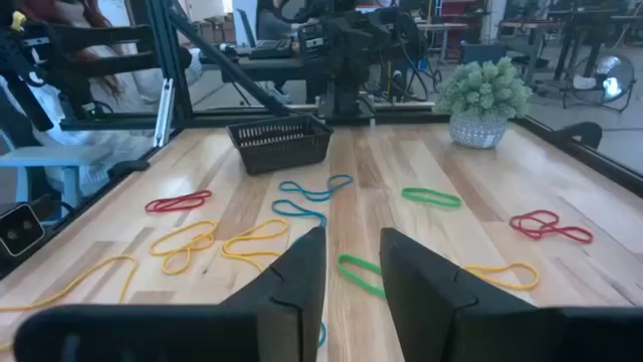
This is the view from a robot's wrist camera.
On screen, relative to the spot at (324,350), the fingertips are higher.
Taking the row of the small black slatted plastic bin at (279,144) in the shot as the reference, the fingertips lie below it.
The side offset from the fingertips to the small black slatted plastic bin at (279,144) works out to 3 inches left.
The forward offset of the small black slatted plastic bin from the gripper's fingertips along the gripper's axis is 15 inches.
